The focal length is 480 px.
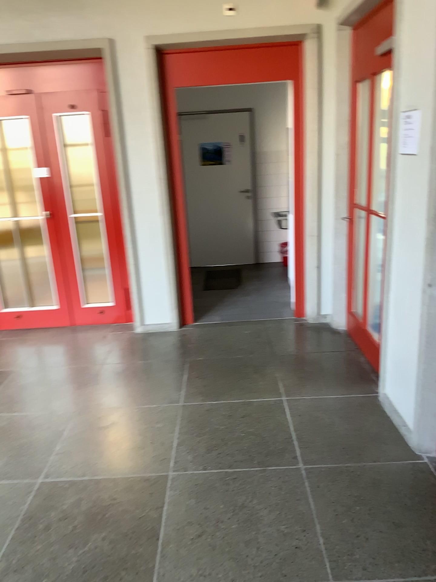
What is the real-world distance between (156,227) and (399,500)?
2829mm

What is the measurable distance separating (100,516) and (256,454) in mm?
846

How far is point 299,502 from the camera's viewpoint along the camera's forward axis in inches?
87.2

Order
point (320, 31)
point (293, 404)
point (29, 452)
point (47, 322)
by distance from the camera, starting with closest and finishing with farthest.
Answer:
point (29, 452)
point (293, 404)
point (320, 31)
point (47, 322)

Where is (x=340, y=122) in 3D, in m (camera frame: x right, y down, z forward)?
(0.91, -1.19, 3.56)

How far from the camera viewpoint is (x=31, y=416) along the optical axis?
122 inches

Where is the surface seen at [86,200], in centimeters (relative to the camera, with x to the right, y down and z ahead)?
(-119, -77, 440)

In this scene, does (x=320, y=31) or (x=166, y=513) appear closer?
(x=166, y=513)

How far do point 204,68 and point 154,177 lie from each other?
98 cm

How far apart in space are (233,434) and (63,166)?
9.36ft

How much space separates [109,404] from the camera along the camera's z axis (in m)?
3.19

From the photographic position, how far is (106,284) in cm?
462

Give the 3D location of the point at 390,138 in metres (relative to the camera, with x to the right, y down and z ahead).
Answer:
(0.91, -0.77, 2.54)

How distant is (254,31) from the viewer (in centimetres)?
374

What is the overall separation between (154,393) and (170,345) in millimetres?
836

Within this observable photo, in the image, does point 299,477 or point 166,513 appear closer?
point 166,513

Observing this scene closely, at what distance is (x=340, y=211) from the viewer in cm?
378

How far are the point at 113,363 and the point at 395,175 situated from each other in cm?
248

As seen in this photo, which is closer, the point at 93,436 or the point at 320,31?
the point at 93,436

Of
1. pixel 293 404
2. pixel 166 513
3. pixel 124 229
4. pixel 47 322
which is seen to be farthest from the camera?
pixel 47 322

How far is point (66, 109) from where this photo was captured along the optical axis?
415 cm

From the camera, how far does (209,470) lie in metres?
2.47

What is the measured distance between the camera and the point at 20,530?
7.10 feet
